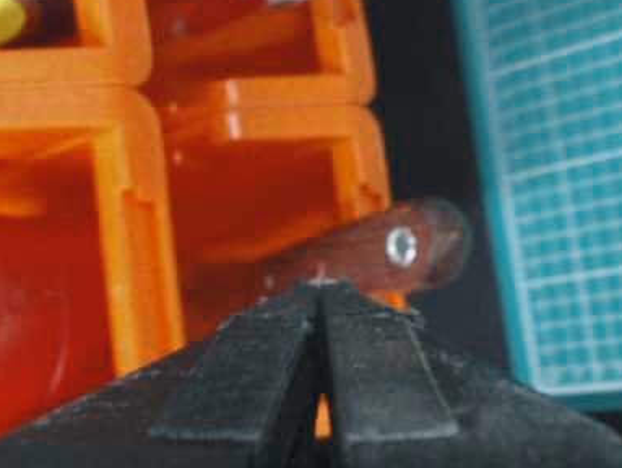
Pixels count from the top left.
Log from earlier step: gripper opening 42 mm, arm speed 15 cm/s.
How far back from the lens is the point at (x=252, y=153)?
34.6 cm
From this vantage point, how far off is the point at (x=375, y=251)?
30.2 cm
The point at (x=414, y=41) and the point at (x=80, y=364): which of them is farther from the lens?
the point at (x=414, y=41)
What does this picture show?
A dark gripper is in front of several orange bins, near a brown handle with a shiny metal rivet, with a teal gridded mat off to the right.
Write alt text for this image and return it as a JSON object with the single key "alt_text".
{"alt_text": "Close-up of a dark gripper in front of orange bins, with a brown handle resting over a bin's edge and a teal gridded mat to the right."}
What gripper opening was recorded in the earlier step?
The recorded gripper opening was 42 mm.
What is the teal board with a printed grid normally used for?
protecting a surface while cutting
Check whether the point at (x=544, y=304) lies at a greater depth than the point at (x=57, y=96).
yes
